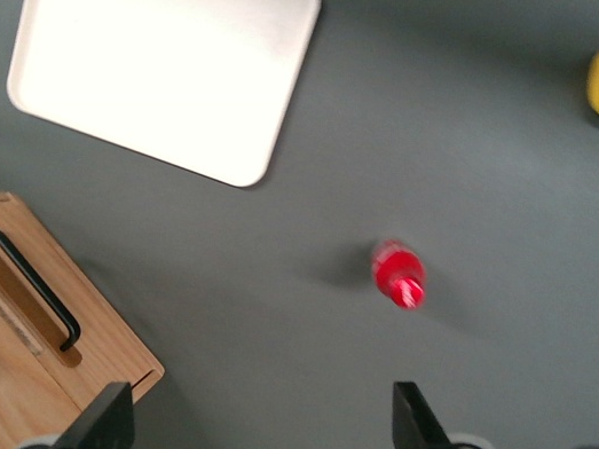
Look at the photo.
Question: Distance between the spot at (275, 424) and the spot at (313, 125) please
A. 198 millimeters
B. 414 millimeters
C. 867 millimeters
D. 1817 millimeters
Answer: B. 414 millimeters

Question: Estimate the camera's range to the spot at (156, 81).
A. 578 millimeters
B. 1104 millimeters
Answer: A. 578 millimeters

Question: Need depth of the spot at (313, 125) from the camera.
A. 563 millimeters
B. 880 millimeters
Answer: A. 563 millimeters

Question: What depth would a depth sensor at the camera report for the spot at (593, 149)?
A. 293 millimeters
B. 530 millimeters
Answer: B. 530 millimeters

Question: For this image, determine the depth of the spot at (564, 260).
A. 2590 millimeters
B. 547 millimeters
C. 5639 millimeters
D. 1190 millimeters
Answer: B. 547 millimeters

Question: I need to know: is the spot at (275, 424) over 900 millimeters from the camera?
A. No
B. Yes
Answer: A. No

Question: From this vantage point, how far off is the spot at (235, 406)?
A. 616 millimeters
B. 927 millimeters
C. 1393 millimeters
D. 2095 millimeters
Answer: A. 616 millimeters

